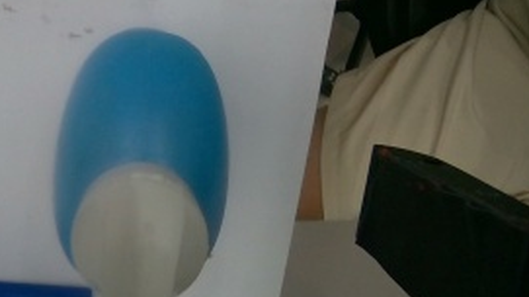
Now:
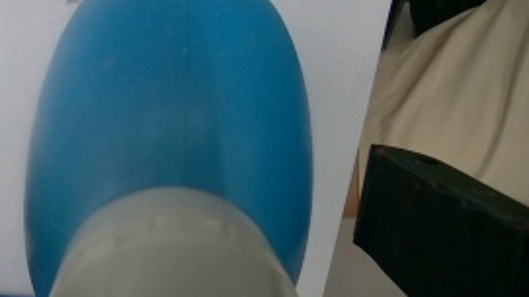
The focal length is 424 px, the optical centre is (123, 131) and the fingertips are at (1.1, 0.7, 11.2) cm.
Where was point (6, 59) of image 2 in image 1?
[19, 82]
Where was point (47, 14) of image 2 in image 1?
[53, 46]
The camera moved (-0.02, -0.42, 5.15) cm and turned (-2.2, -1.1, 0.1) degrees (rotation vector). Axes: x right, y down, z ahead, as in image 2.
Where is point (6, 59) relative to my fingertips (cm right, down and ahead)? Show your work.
Match in image 1: (19, 82)
Lens distortion: small
With the camera's turn undone = (19, 82) rotated by (2.2, 1.1, -0.1) degrees = (27, 66)
Shift in x = 27 − 6 = 21 px
Pixels from centre = 27 − 123 = -96 px
Depth = (focal length × move right − pixels from centre × move ahead) / shift = (424 × (-0.02) − (-96) × 5.15) / 21 = (-8.48 − (-494.4)) / 21 = 485.92 / 21 = 23.1 cm
Right of the camera = (x − centre x) × depth / focal length = (6 − 123) × 23.1 / 424 = -6.4 cm
Down from the camera = (y − centre y) × depth / focal length = (59 − 131) × 23.1 / 424 = -3.9 cm
Offset = (right, down, depth) − fingertips = (-6.4, -3.9, 23.1) − (1.1, 0.7, 11.2) = (-7.5, -4.6, 11.9) cm
Is that point where the fingertips would close? no
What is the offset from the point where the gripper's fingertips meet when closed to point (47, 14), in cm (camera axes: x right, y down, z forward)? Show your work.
Match in image 1: (53, 46)
Lens distortion: small
With the camera's turn undone = (53, 46) rotated by (2.2, 1.1, -0.1) degrees = (61, 29)
Shift in y = 29 − 14 = 15 px
Pixels from centre = 29 − 131 = -102 px
Depth = (focal length × move down − pixels from centre × move ahead) / shift = (424 × (-0.42) − (-102) × 5.15) / 15 = (-178.08 − (-525.3)) / 15 = 347.22 / 15 = 23.1 cm
Right of the camera = (x − centre x) × depth / focal length = (47 − 123) × 23.1 / 424 = -4.1 cm
Down from the camera = (y − centre y) × depth / focal length = (14 − 131) × 23.1 / 424 = -6.4 cm
Offset = (right, down, depth) − fingertips = (-4.1, -6.4, 23.1) − (1.1, 0.7, 11.2) = (-5.2, -7.1, 11.9) cm
Is that point where the fingertips would close? no
